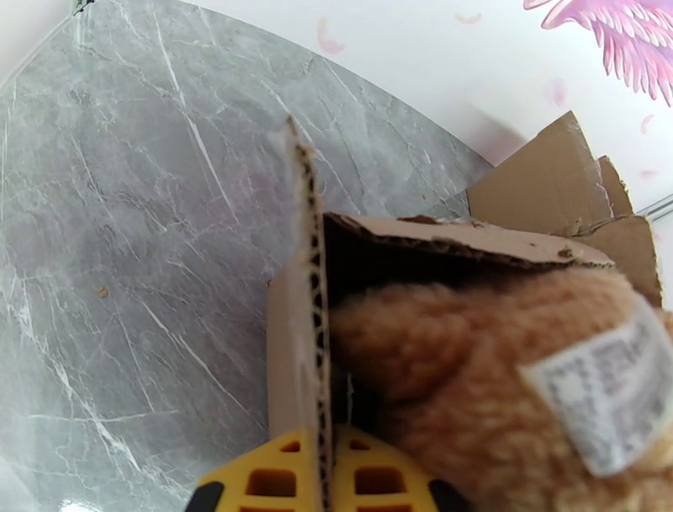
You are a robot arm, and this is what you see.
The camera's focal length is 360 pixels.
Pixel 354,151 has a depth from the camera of 16.6 inches.
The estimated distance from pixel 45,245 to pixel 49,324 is 2.6 inches.
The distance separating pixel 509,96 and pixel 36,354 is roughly 26.5 inches.
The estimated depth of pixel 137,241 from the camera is 10.4 inches.
